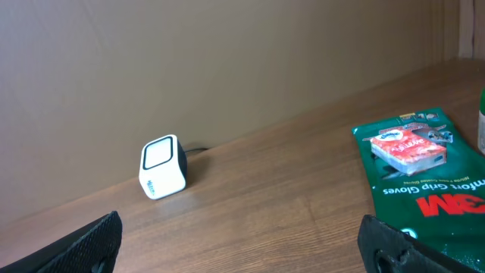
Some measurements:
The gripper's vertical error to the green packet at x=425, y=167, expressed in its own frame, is 4 inches down.
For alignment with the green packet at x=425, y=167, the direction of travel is right.
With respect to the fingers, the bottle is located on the right.
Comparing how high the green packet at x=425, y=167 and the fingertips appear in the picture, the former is higher.
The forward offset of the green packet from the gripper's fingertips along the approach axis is 8 inches.
